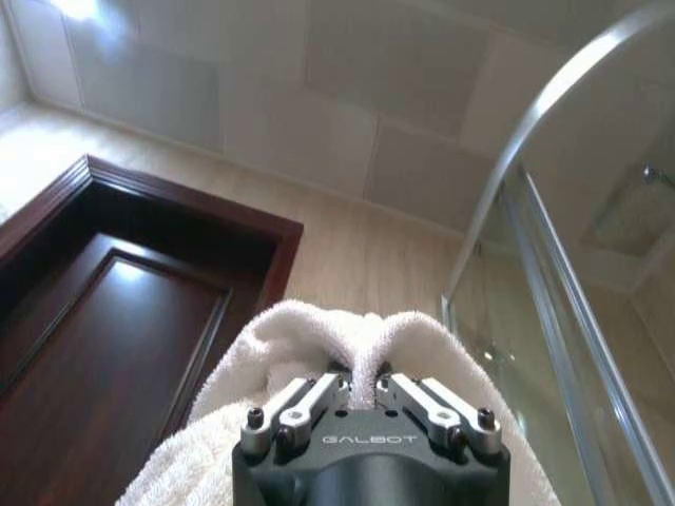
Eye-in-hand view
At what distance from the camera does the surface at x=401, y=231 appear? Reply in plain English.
Relative to the camera, the surface at x=401, y=231 sits at a depth of 1346 millimetres.
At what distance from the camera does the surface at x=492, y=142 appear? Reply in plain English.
Relative to the camera, the surface at x=492, y=142 sits at a depth of 1188 millimetres.
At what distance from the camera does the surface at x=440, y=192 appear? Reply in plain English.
Relative to the camera, the surface at x=440, y=192 sits at a depth of 1307 millimetres.
